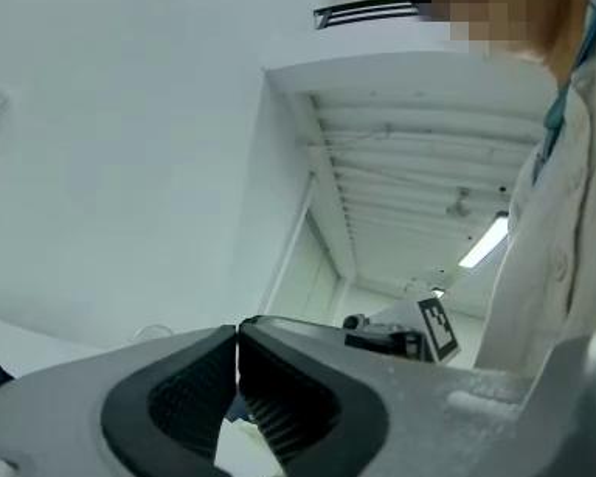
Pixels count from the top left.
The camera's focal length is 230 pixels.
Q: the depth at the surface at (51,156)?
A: Somewhere near 41.9 cm.
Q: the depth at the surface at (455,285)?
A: Somewhere near 440.4 cm.
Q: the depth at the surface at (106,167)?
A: Somewhere near 59.4 cm.
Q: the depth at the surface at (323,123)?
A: Somewhere near 200.1 cm.
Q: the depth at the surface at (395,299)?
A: Somewhere near 573.1 cm.
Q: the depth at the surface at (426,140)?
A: Somewhere near 182.7 cm.
